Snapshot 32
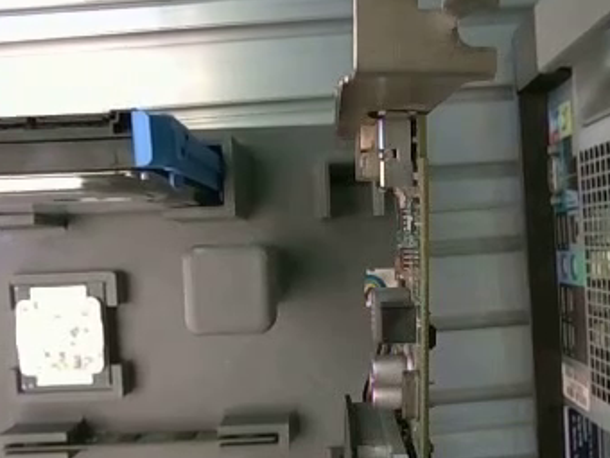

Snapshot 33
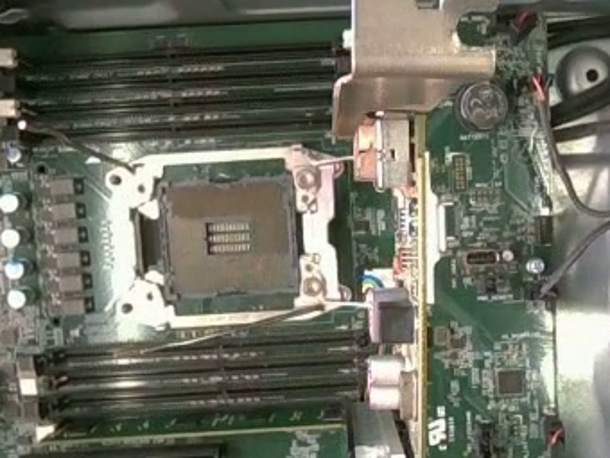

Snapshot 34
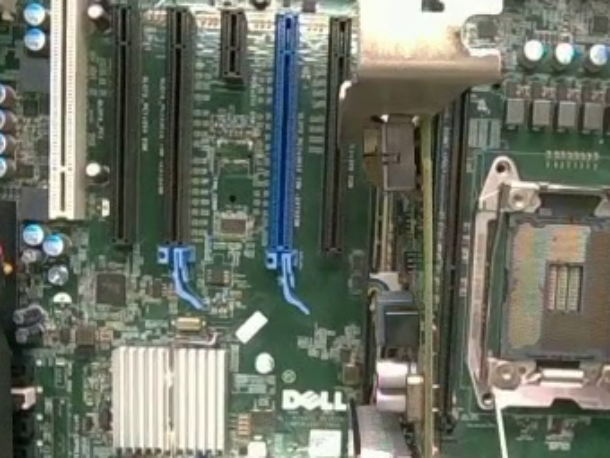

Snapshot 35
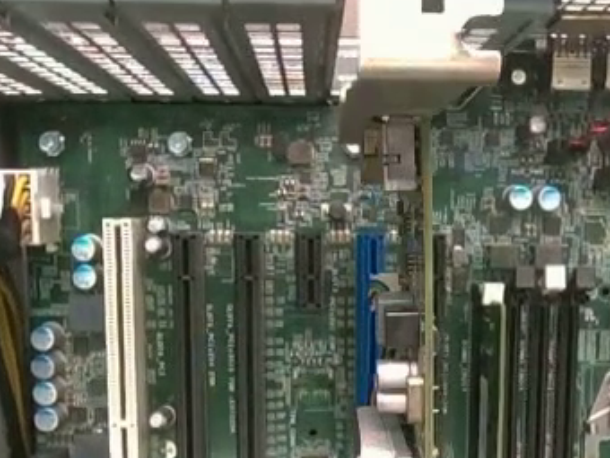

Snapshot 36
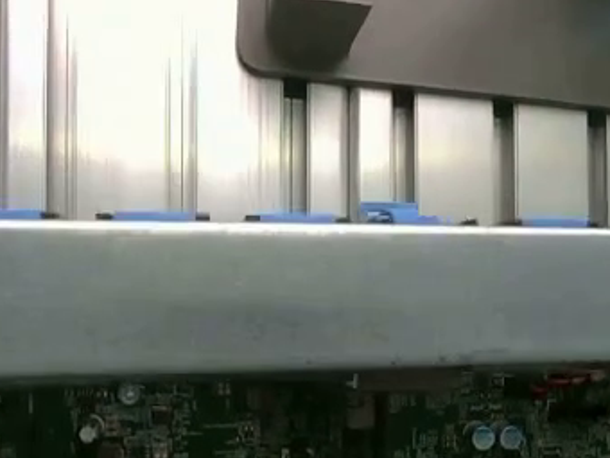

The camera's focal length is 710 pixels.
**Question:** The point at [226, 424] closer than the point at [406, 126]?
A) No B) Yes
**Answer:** B

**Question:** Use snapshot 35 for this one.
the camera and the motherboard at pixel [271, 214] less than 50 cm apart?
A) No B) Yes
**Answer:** B

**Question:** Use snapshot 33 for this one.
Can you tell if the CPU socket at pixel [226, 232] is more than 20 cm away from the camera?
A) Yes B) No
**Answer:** A

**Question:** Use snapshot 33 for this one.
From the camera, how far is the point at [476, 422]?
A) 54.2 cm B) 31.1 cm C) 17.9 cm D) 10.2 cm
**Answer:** B

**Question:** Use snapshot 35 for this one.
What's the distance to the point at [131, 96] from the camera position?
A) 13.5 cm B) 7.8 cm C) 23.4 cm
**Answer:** C

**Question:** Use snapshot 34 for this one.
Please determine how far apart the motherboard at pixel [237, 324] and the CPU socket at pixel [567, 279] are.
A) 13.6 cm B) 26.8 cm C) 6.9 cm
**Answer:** A

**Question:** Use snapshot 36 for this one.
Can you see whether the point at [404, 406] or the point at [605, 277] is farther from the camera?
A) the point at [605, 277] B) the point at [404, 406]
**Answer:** B

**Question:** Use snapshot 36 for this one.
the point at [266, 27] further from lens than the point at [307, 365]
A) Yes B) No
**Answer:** A

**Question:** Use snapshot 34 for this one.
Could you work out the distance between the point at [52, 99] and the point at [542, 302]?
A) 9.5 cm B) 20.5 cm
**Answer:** B

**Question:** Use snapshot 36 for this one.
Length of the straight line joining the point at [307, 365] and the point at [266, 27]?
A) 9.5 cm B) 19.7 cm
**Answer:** B

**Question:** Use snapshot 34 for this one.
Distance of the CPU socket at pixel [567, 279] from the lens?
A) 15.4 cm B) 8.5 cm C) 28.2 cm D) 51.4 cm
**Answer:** C

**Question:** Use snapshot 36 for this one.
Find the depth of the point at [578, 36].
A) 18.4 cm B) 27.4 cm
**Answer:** B

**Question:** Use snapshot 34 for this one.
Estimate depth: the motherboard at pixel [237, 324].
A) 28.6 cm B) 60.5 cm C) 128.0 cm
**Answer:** A

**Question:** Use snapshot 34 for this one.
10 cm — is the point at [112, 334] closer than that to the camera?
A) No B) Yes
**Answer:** A

